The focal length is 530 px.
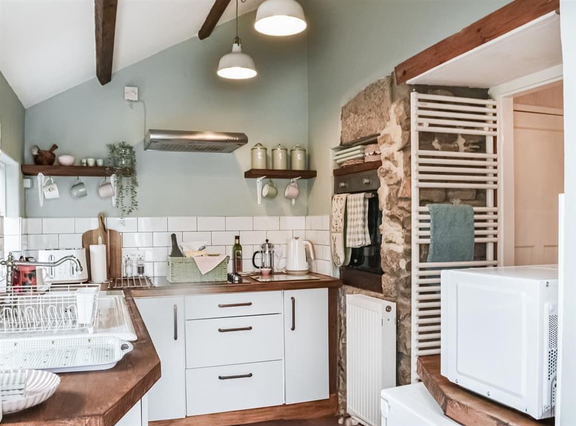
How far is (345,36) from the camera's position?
3807 mm

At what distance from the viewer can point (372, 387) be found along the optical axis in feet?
10.5

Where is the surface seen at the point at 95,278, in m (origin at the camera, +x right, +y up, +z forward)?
(-1.42, -0.48, 3.89)

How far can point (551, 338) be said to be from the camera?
1.65 m

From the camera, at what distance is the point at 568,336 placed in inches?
61.6

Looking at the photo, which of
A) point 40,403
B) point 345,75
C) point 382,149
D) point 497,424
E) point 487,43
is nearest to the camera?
point 40,403

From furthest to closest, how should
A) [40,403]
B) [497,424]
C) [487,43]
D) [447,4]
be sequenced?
[447,4]
[487,43]
[497,424]
[40,403]

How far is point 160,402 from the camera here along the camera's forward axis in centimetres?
352

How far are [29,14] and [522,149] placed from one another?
8.93ft

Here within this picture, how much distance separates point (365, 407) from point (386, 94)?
1.94 m

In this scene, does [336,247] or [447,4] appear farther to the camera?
[336,247]

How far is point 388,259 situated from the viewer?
314 centimetres

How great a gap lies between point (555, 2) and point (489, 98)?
1170mm

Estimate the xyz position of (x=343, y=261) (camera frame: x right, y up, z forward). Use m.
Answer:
(0.39, -0.34, 3.69)

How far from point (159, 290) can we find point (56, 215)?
1.10m

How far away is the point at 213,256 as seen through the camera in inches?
151

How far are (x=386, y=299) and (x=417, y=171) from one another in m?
0.81

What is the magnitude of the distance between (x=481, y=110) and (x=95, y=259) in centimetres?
281

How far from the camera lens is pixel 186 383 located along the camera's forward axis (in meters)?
3.59

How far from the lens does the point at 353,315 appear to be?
3.46 meters

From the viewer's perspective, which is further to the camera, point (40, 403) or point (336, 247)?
point (336, 247)

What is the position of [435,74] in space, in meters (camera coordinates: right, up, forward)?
(0.77, 0.72, 2.75)

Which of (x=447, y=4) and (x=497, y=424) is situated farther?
(x=447, y=4)
